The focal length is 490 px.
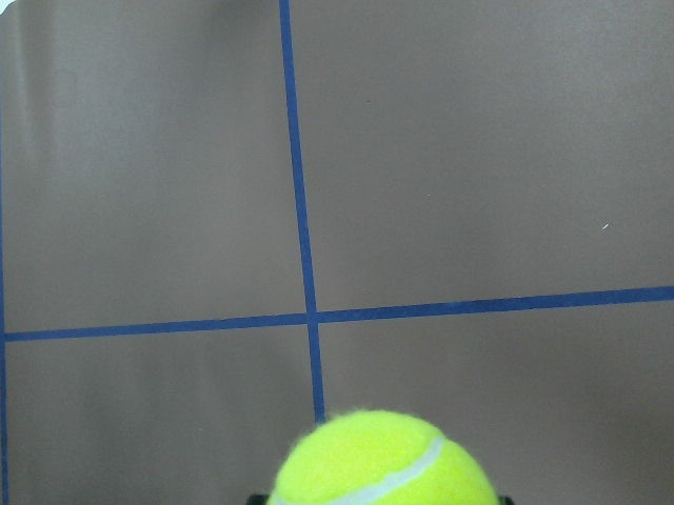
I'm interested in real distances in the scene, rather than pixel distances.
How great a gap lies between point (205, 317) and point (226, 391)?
2.93 inches

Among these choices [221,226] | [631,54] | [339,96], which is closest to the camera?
[631,54]

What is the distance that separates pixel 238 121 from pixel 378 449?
0.40m

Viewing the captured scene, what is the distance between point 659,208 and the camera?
1.139ft

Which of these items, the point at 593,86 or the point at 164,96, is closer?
the point at 593,86

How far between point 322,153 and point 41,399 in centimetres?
42.4

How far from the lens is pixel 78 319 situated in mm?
533

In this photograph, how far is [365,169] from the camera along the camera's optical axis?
42.7cm

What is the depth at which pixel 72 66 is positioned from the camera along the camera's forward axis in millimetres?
556

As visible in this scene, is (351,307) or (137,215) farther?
(137,215)

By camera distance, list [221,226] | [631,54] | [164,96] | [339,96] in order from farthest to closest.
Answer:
[164,96] > [221,226] > [339,96] > [631,54]

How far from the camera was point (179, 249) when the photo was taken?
49.1 cm

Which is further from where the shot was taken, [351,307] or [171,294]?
[171,294]

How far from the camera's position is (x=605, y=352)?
0.35m

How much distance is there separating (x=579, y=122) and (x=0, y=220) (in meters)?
0.63

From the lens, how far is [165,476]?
0.48m

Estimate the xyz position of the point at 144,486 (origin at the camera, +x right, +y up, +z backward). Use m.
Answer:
(-0.195, -0.239, -0.490)

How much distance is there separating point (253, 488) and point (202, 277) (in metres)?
0.20

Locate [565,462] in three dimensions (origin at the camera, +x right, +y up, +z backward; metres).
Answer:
(0.169, -0.157, -0.359)

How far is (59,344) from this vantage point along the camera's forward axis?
0.54 m

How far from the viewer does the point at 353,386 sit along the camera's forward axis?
42.0 cm

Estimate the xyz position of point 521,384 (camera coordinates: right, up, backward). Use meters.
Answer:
(0.142, -0.103, -0.373)

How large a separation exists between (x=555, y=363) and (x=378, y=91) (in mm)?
266
